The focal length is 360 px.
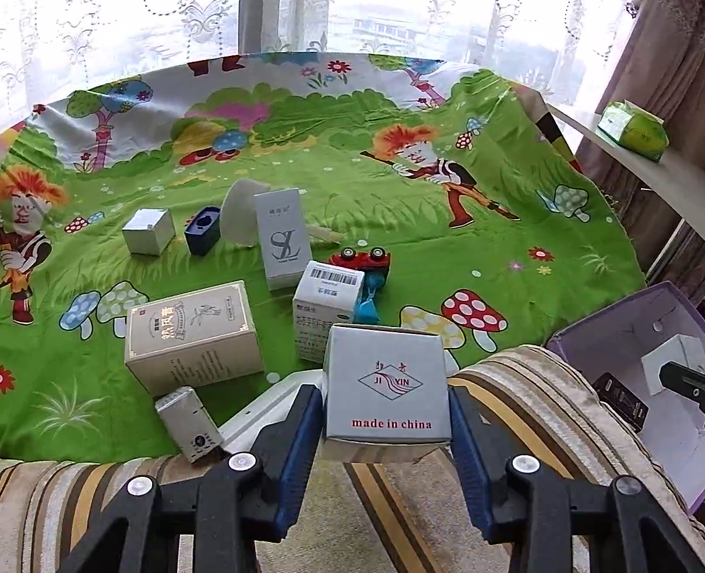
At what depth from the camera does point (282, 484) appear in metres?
0.069

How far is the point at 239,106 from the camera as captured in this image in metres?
0.539

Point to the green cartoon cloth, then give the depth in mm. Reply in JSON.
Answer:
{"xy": [446, 259], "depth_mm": 371}

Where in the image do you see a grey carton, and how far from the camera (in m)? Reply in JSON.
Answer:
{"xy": [384, 383], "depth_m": 0.106}

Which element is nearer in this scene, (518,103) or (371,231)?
(371,231)

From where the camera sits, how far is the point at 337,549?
116mm

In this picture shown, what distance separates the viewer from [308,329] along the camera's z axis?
0.243 meters

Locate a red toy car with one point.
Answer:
[362, 260]

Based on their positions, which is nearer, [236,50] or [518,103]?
[518,103]

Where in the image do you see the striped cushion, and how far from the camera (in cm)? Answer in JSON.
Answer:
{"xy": [388, 538], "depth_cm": 12.0}

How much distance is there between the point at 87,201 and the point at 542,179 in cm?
66.9

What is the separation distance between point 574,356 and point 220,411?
41.2cm

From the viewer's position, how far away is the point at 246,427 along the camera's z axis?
182 mm

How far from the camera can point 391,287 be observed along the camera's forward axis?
1.101 ft

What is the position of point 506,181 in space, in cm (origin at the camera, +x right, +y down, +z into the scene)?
(21.6, -15.2, 46.3)

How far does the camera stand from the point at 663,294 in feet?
1.264

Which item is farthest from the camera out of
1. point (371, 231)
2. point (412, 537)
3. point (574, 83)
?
point (574, 83)

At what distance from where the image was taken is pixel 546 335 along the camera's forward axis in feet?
1.003

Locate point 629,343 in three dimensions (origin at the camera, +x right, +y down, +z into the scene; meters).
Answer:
(0.429, 0.085, 0.434)

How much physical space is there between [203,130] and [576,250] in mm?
578

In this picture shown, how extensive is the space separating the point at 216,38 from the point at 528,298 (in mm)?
686
